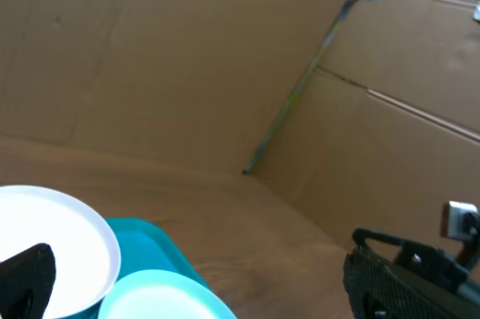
**Please report the left/right offset of the teal tray @ (150, 253) from the gripper.**
2.9 inches left

**What distance along the pointing axis separates the jaws from the teal tray @ (150, 253)?**
10.6 inches

